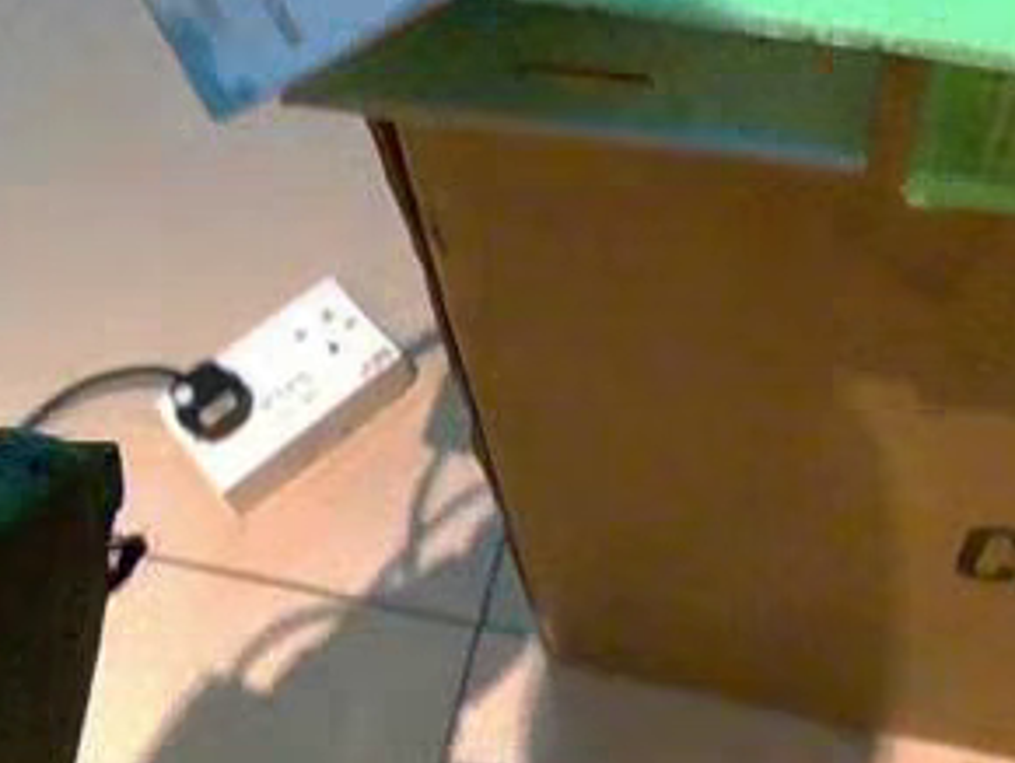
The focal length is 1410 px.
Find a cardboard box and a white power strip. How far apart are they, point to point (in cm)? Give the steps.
Cardboard box: at (782, 404), depth ≈ 44.9 cm
White power strip: at (323, 369), depth ≈ 83.3 cm
Gap across the image ≈ 19.4 cm
Depth gap = 83.3 − 44.9 = 38.4 cm
Straight-line distance = √(gap across the image² + depth gap²) = √(19.4² + 38.4²) = 43.0 cm
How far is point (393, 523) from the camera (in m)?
0.804
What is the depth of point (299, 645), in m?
0.779
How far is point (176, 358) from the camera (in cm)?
87.4
